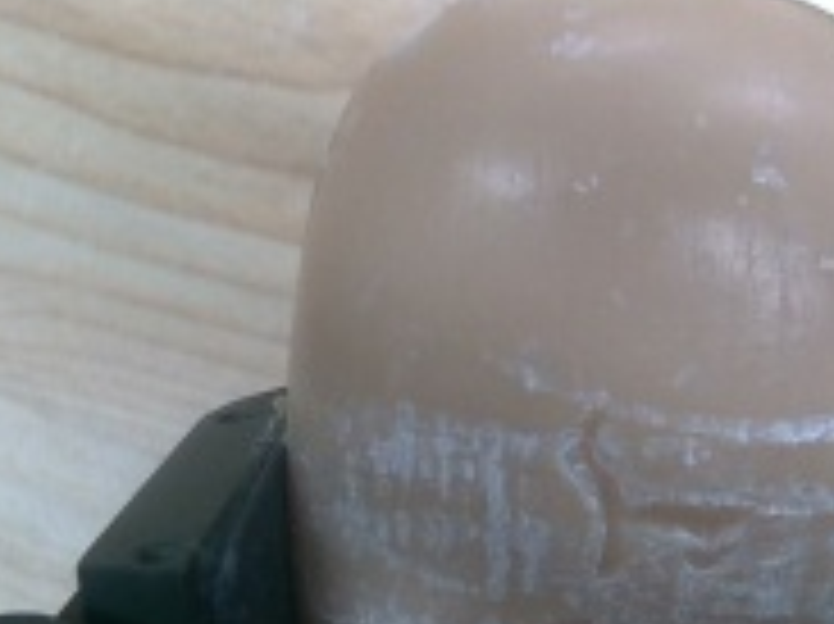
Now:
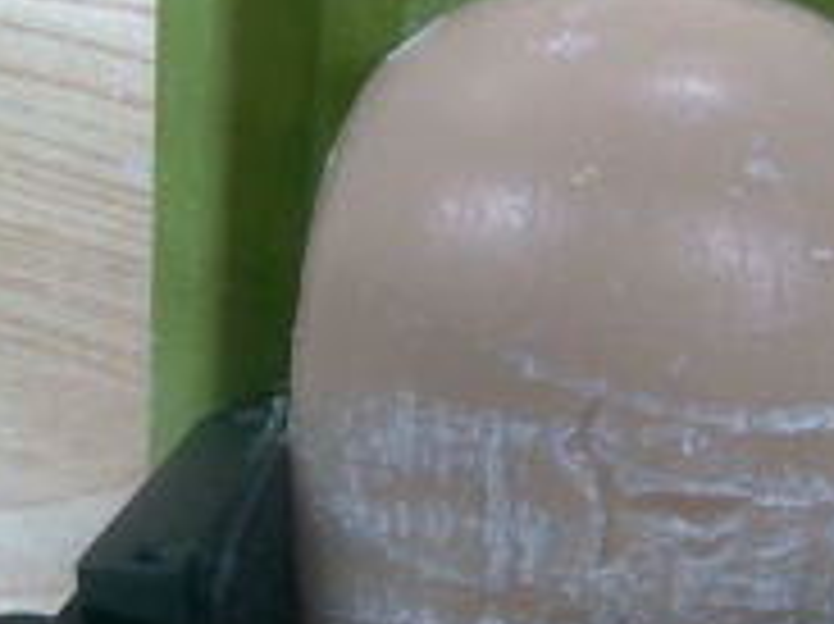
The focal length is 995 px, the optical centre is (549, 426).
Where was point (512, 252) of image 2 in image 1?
moved
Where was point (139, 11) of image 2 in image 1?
out of view
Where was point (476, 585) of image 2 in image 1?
moved
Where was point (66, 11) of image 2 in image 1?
out of view
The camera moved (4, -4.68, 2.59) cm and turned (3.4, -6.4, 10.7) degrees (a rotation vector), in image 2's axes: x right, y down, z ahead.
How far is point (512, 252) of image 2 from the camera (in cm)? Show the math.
Match in image 1: it moved, so can't triangulate
Depth by eye ≈ 6.7 cm
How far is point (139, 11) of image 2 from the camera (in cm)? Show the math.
Match in image 1: out of view, so can't triangulate
Depth by eye ≈ 11.5 cm
